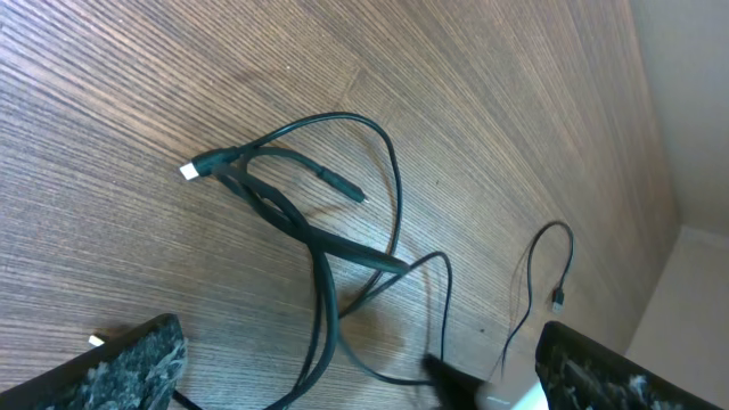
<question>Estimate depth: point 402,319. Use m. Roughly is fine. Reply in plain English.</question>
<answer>In camera coordinates, point 402,319 has a depth of 0.30 m.</answer>
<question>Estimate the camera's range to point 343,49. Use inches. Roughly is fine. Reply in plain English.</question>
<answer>Measured from the camera, point 343,49 is 8 in away.</answer>
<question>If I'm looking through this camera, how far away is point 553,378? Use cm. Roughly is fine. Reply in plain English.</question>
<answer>Point 553,378 appears at a camera distance of 9 cm.</answer>
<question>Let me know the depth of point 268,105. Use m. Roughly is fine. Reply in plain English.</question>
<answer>Point 268,105 appears at a camera distance of 0.19 m.</answer>
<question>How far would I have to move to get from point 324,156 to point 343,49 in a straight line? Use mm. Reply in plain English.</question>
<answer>The direct distance between point 324,156 and point 343,49 works out to 62 mm.</answer>
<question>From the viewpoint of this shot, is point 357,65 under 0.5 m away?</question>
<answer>Yes.</answer>
